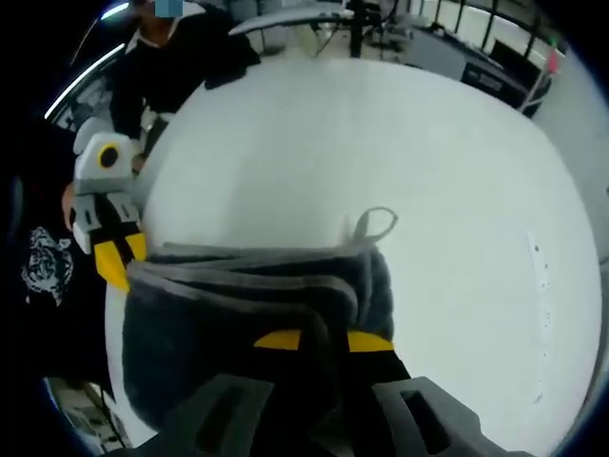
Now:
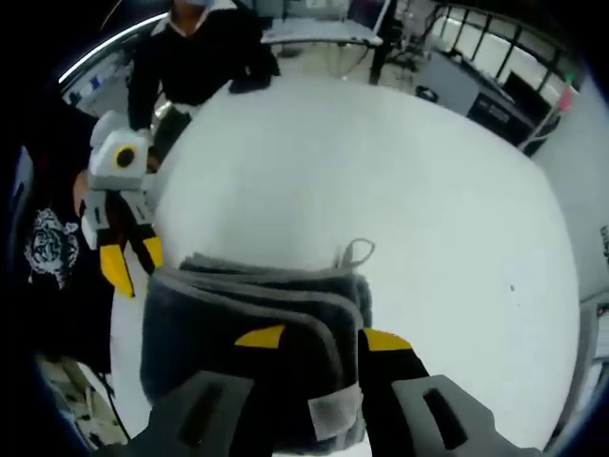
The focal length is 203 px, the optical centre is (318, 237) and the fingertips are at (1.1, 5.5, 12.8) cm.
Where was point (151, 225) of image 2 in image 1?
[136, 222]
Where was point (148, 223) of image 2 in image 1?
[133, 220]
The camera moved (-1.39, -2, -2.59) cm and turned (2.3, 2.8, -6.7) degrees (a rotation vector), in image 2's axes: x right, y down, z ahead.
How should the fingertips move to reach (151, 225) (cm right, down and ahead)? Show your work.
Same point in image 1: (136, 222)
Lens distortion: too large to triangulate
Estimated depth ≈ 15.3 cm
Right of the camera ≈ -16.9 cm
Down from the camera ≈ -1.3 cm
From the fingertips = (right, down, depth) - fingertips = (-16.9, -1.3, 15.3) - (1.1, 5.5, 12.8) = (-18.0, -6.8, 2.5) cm
Would closing now pinch that exact spot? no
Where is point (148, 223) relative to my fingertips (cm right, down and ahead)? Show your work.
Same point in image 1: (133, 220)
Lens distortion: too large to triangulate
Estimated depth ≈ 15.1 cm
Right of the camera ≈ -17.2 cm
Down from the camera ≈ -1.5 cm
From the fingertips = (right, down, depth) - fingertips = (-17.2, -1.5, 15.1) - (1.1, 5.5, 12.8) = (-18.3, -7.0, 2.3) cm
Would closing now pinch that exact spot? no
